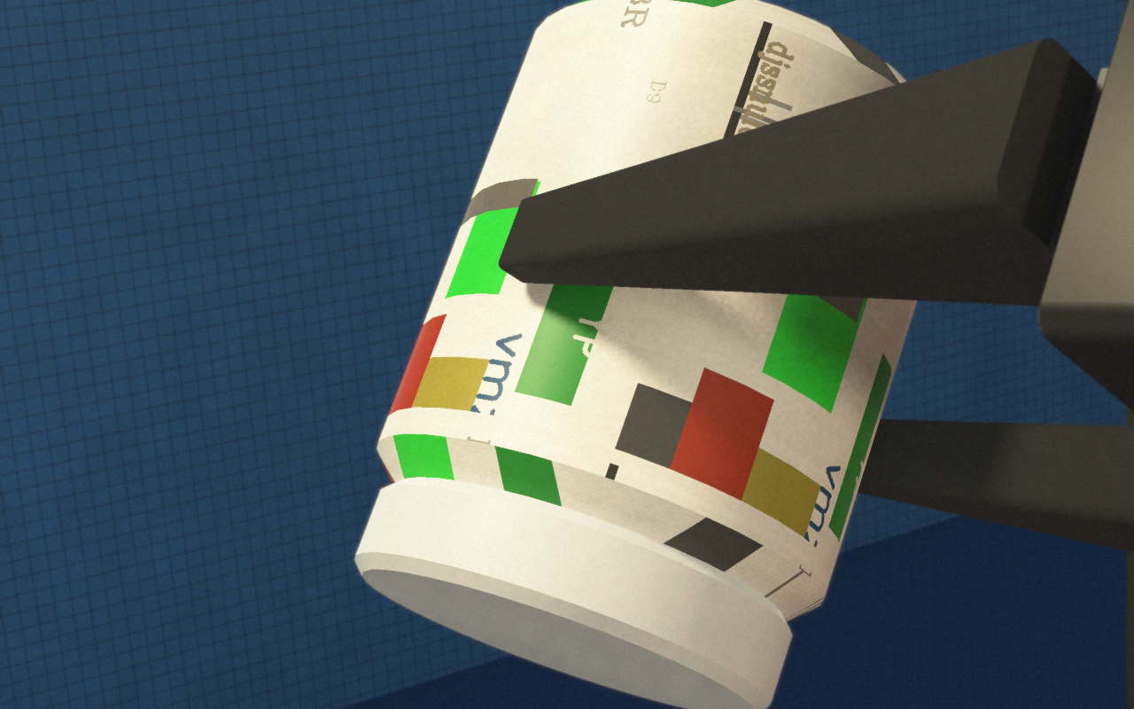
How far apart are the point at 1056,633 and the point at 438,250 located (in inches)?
39.20

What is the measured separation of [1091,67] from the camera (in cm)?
316.8

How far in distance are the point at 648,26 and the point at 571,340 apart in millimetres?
52

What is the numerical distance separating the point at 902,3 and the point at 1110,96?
2.821 m

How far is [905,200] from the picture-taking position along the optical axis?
209mm

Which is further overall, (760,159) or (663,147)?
(663,147)

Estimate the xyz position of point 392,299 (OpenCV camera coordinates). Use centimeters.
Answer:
(-22.8, -7.1, 256.8)

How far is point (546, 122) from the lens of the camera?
0.305 metres

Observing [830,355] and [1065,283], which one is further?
[830,355]

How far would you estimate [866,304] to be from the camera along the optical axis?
0.299m

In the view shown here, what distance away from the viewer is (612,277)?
0.887 feet

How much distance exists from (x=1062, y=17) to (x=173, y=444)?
1.582 metres

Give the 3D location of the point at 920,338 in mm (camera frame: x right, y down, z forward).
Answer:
(554, -26, 3073)

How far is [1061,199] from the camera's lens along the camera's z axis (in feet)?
0.669

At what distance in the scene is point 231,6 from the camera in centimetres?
238.2

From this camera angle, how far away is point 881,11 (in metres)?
2.918

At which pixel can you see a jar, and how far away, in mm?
(633, 409), 281 mm

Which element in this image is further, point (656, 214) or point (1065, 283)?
point (656, 214)
